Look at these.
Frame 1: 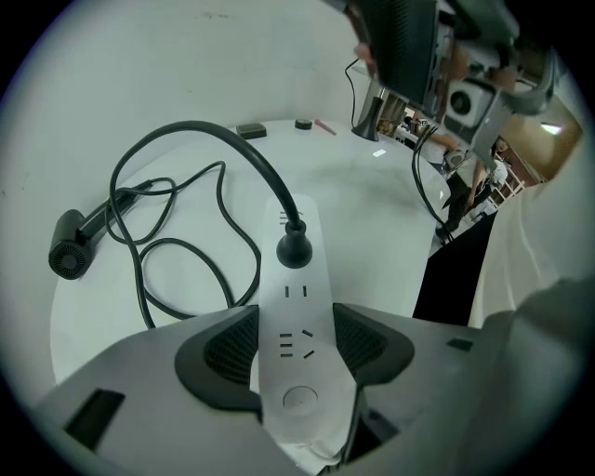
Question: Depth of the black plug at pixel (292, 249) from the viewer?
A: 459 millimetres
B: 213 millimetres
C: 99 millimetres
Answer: C

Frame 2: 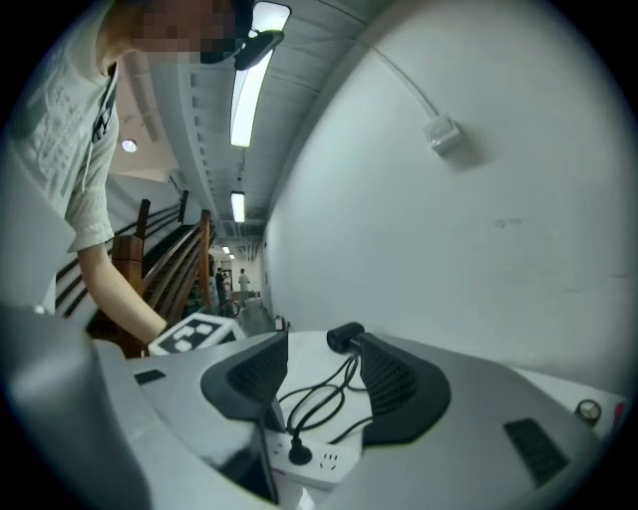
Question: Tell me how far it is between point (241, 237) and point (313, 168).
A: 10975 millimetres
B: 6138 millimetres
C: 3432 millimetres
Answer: C

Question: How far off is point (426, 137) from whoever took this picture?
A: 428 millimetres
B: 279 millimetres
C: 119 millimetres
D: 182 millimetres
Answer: B

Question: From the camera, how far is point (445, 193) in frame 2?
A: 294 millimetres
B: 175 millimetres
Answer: A

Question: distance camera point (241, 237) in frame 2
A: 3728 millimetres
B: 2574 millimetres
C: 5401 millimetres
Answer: A

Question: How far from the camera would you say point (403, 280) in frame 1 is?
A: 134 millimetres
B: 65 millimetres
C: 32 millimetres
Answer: A

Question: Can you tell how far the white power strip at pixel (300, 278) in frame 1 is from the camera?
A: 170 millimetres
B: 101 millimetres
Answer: B

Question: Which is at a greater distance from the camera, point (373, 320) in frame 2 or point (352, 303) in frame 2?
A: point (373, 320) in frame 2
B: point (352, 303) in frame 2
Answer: B

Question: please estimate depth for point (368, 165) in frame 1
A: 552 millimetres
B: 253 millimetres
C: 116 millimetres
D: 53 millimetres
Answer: B

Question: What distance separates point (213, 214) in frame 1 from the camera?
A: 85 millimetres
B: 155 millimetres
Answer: B

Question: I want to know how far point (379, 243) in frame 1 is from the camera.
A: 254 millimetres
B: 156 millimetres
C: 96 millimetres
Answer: B

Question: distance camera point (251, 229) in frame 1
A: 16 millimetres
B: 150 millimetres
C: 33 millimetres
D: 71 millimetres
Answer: B

